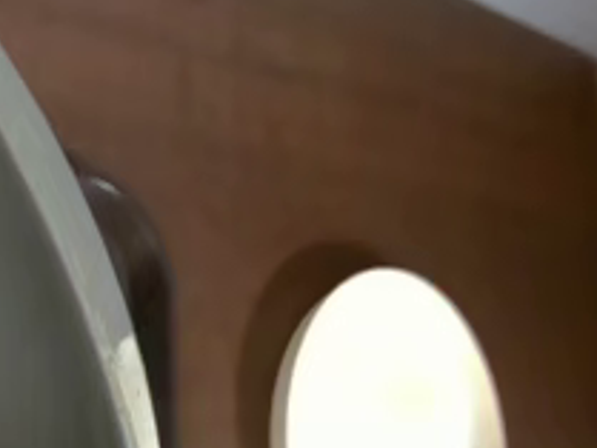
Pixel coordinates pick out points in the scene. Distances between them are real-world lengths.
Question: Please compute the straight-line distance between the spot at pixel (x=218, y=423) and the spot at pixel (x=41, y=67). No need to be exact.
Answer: Approx. 18 cm

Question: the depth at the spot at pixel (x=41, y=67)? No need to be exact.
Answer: Approx. 39 cm

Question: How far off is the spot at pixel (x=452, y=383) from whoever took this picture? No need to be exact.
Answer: Approx. 57 cm

